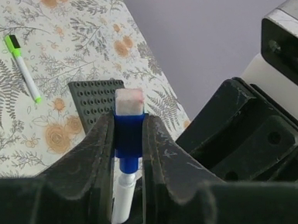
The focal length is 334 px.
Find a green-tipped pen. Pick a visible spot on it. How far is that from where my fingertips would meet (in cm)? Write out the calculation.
Where the fingertips would meet: pixel (132, 123), depth ≈ 14.9 cm
Green-tipped pen: pixel (23, 66), depth ≈ 47.8 cm
Ahead = object depth - fingertip depth = 47.8 - 14.9 = 32.9 cm
Right of the fingertips ≈ -16.1 cm
Down from the fingertips ≈ -3.9 cm
Distance = sqrt(ahead^2 + right^2 + down^2) = sqrt(32.9^2 + (-16.1)^2 + (-3.9)^2) = 36.8 cm
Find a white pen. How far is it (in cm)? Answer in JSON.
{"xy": [122, 189], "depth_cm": 16.4}
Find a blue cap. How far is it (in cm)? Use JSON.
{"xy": [128, 134], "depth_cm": 13.3}
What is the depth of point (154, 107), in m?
0.69
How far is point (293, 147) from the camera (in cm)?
18.0
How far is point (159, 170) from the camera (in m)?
0.08
